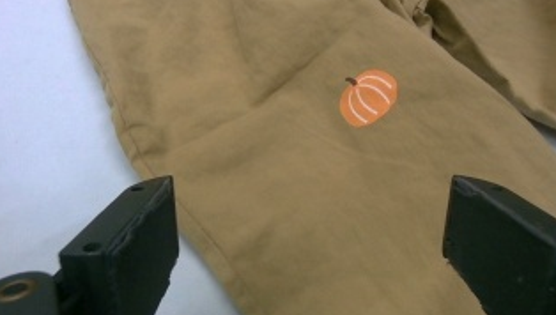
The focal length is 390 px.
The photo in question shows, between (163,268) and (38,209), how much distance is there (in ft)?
0.316

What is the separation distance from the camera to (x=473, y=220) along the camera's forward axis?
0.293ft

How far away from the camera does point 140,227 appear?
0.250 feet

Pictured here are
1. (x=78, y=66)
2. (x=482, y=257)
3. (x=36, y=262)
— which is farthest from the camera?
(x=78, y=66)

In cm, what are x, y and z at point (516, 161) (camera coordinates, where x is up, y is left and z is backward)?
(-0.2, -10.7, -17.0)

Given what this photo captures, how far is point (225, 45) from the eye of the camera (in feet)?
0.716

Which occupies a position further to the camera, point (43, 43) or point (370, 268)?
point (43, 43)

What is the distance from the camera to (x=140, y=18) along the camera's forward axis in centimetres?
22.1

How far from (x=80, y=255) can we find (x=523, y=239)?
3.17 inches

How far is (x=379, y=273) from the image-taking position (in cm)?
15.5

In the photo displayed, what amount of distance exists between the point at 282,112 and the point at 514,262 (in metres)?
0.136

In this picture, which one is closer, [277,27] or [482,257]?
[482,257]

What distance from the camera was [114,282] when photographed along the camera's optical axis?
0.210 ft

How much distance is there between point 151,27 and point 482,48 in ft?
0.629

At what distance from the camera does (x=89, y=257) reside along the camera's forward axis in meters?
0.063

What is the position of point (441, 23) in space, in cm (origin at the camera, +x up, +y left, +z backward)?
(8.0, -9.8, -23.2)

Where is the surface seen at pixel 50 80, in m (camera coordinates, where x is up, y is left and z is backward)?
(0.038, 0.113, -0.192)

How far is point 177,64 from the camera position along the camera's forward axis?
0.206 meters

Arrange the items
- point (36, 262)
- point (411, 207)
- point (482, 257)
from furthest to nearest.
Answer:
point (411, 207) → point (36, 262) → point (482, 257)

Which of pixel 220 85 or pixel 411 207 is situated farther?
pixel 220 85

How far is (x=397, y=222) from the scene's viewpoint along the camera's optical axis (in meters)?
0.168

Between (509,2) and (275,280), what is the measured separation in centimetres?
23.8

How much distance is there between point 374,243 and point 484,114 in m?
0.080
